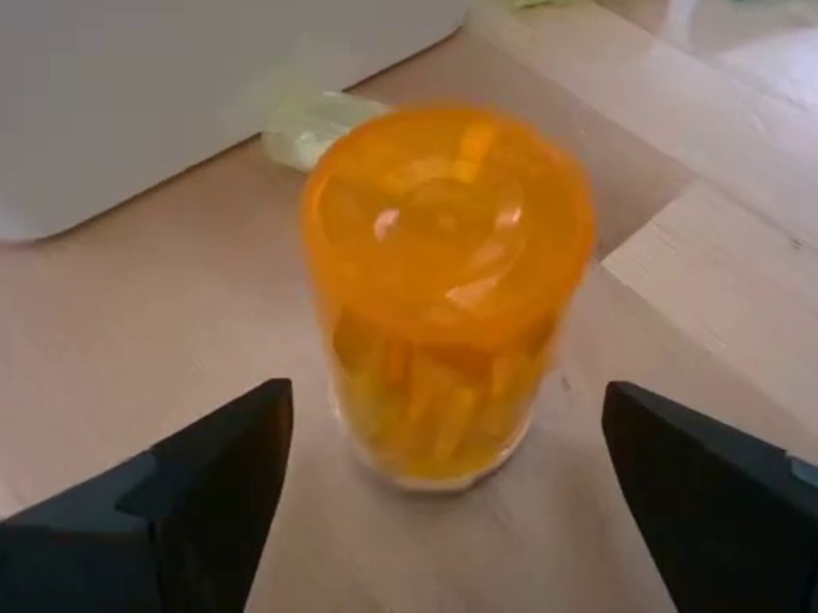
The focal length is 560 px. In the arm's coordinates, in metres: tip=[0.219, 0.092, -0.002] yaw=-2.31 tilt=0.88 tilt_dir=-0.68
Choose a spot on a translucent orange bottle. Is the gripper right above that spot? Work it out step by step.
Translucent orange bottle: pixel (445, 292)
Where the gripper would land: (455, 401)
Gap right in the picture ≈ -0.002 m
Gap up in the picture ≈ -0.002 m
Picture right, in the arm's axes = (cos(yaw), sin(yaw)) = (cos(-2.31), sin(-2.31)) = (-0.674, -0.739)
Picture up, in the arm's axes = (-sin(yaw), cos(yaw)) = (0.739, -0.674)
Move = gap right × picture right + gap up × picture up = -0.002 × (-0.674, -0.739) + (-0.002) × (0.739, -0.674) = (0.000, 0.003) m
Target = tip + move = (0.219, 0.092) + (0.000, 0.003) = (0.219, 0.095) m
Length of the move = √(0.000² + 0.003²) = 0.003 m
Lined up (within 0.02 m)? 0.003 < 0.02, so yes
